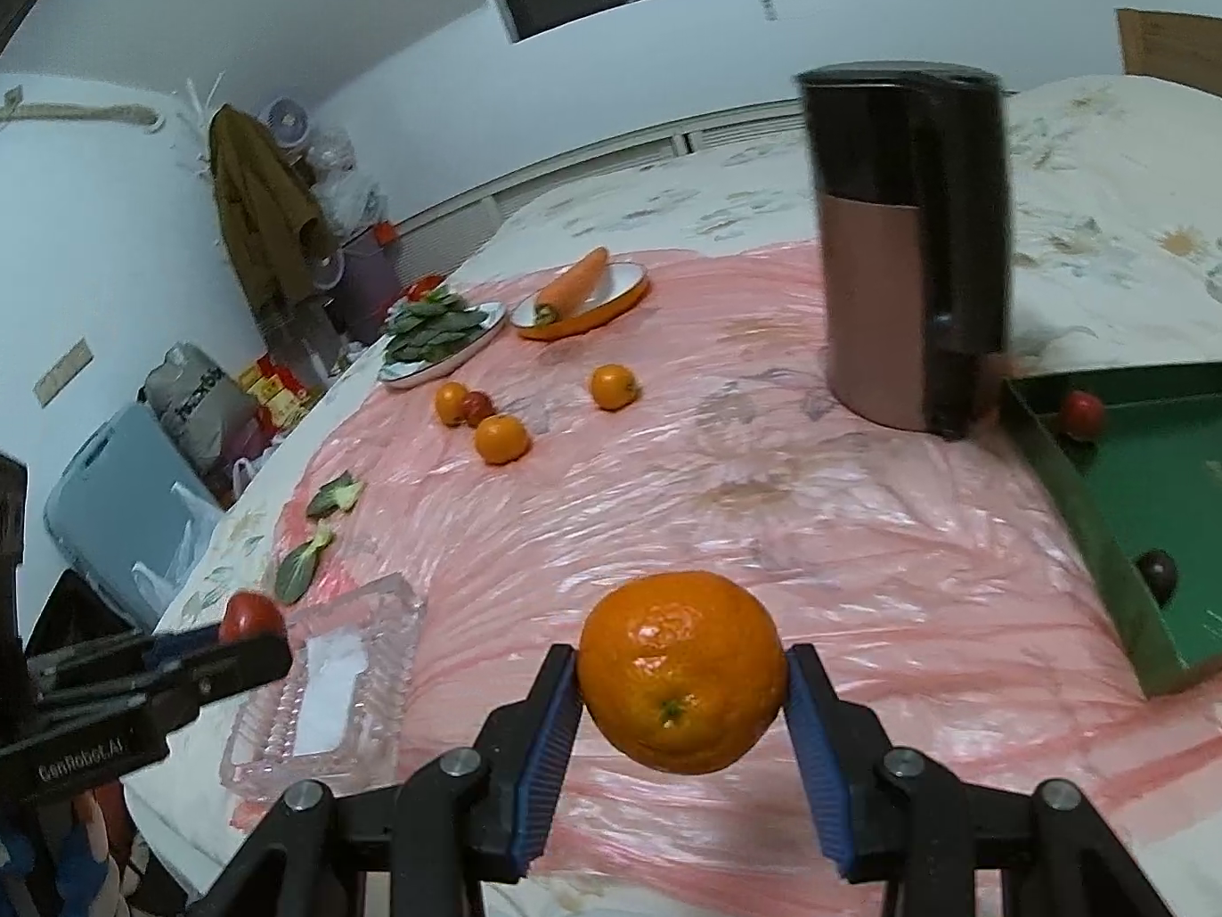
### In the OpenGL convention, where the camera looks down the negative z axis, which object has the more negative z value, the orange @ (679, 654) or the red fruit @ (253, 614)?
the red fruit

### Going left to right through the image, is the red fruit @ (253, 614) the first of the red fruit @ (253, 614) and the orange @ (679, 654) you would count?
yes

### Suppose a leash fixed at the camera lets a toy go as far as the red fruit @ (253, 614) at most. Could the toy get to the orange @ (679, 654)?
yes

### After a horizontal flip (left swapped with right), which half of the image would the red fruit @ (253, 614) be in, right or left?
right

